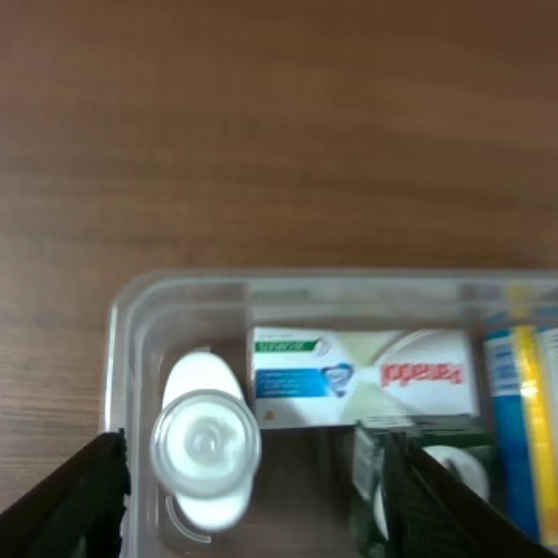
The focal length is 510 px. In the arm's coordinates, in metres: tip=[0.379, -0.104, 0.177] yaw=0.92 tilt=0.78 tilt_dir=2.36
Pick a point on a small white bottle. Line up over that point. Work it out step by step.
Small white bottle: pixel (208, 450)
Going straight down, the gripper lands at: (233, 454)
Offset right in the picture ≈ -0.007 m
Offset up in the picture ≈ 0.001 m
Picture right, in the arm's axes = (cos(yaw), sin(yaw)) = (cos(0.92), sin(0.92)) = (0.606, 0.796)
Picture up, in the arm's axes = (-sin(yaw), cos(yaw)) = (-0.796, 0.606)
Move = offset right · picture right + offset up · picture up = -0.007 · (0.606, 0.796) + 0.001 · (-0.796, 0.606) = (-0.005, -0.005) m
Goal = tip + move = (0.379, -0.104) + (-0.005, -0.005) = (0.374, -0.109) m
Length of the move = √((-0.005)² + (-0.005)²) = 0.007 m
Lined up before the move (within 0.02 m)? 0.007 < 0.02, so yes
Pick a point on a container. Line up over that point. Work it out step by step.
Container: pixel (121, 316)
Going straight down, the gripper lands at: (233, 454)
Offset right in the picture ≈ -0.039 m
Offset up in the picture ≈ 0.047 m
Picture right, in the arm's axes = (cos(yaw), sin(yaw)) = (cos(0.92), sin(0.92)) = (0.606, 0.796)
Picture up, in the arm's axes = (-sin(yaw), cos(yaw)) = (-0.796, 0.606)
Move = offset right · picture right + offset up · picture up = -0.039 · (0.606, 0.796) + 0.047 · (-0.796, 0.606) = (-0.061, -0.003) m
Goal = tip + move = (0.379, -0.104) + (-0.061, -0.003) = (0.318, -0.107) m
Length of the move = √((-0.061)² + (-0.003)²) = 0.061 m
Lined up before the move (within 0.02 m)? 0.061 ≥ 0.02, so no
